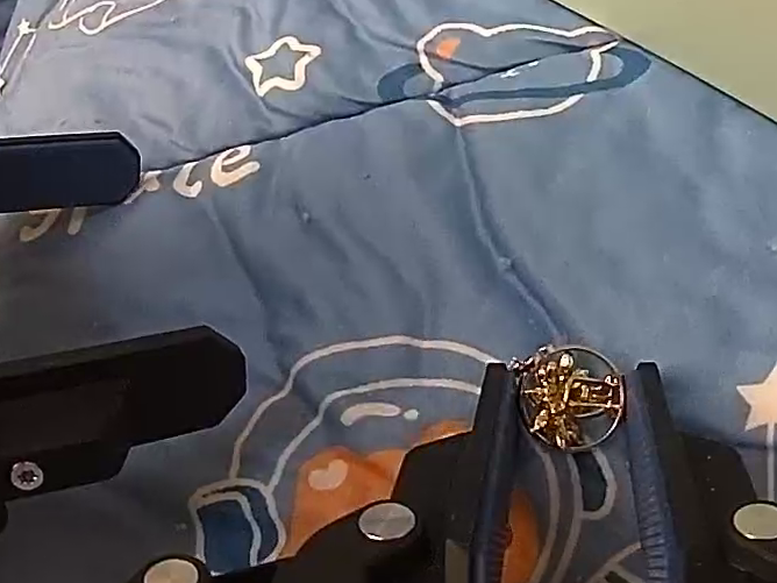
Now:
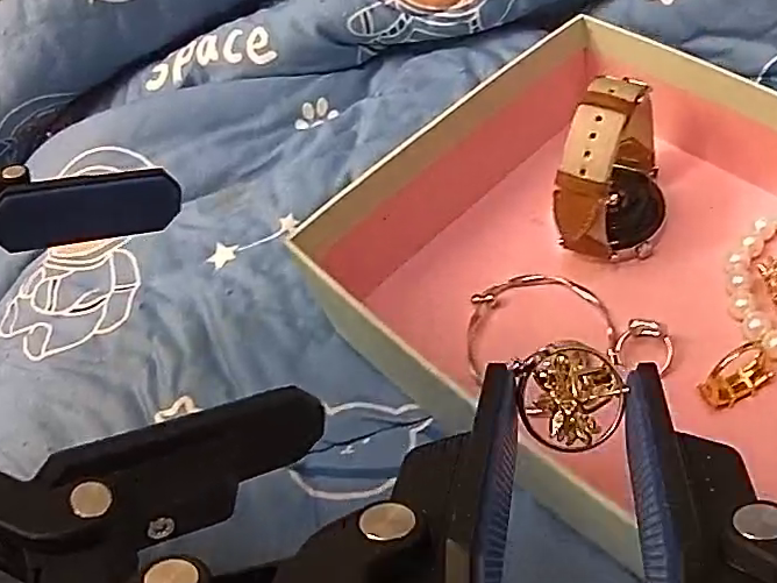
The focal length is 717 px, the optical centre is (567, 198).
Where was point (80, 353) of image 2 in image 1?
[152, 14]
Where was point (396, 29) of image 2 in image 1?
out of view
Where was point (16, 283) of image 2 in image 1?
out of view
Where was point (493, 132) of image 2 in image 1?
out of view
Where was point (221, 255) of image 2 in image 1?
out of view
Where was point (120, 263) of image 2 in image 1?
out of view
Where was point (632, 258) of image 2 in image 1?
out of view
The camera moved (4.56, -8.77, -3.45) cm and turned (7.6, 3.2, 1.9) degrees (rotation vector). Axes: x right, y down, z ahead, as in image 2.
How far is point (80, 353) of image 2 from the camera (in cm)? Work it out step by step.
Same point in image 1: (152, 14)
Lens distortion: too large to triangulate
Estimated depth ≈ 22.8 cm
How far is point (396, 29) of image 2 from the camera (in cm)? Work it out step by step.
Same point in image 1: out of view, so can't triangulate
Estimated depth ≈ 32.1 cm
